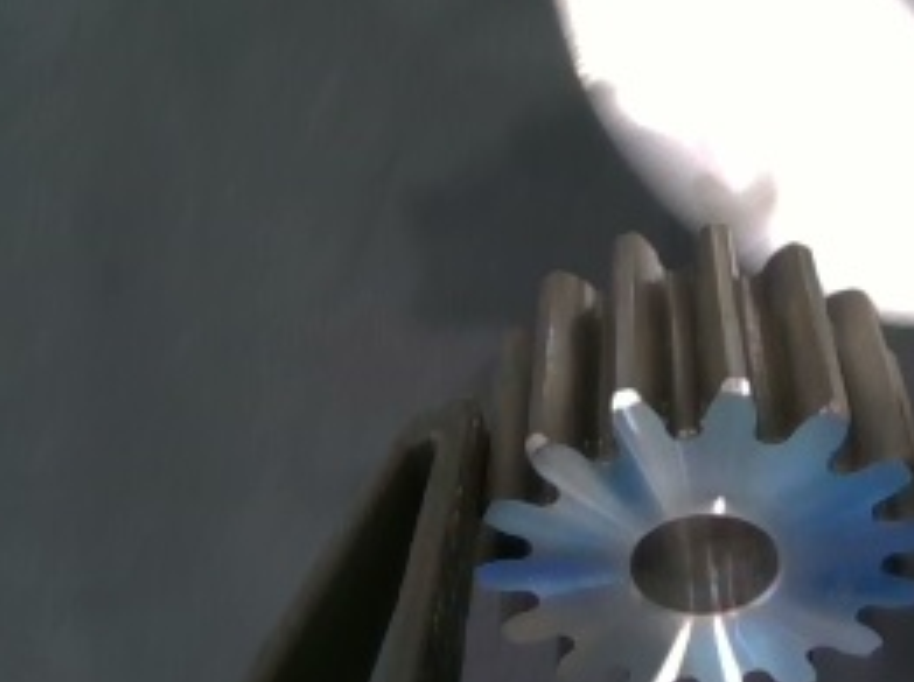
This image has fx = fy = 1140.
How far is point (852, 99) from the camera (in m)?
0.188
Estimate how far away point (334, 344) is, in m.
0.197
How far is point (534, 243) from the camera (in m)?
0.195
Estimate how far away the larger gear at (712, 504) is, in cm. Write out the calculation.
Actual span: about 4.3 cm
Edges: (693, 678), (738, 275)
Apparent span = sqrt((738 - 693)^2 + (678 - 275)^2) = 406 px
Distance from the camera = focal length * actual span / apparent span = 1140 * 4.3 / 406 = 12.1 cm
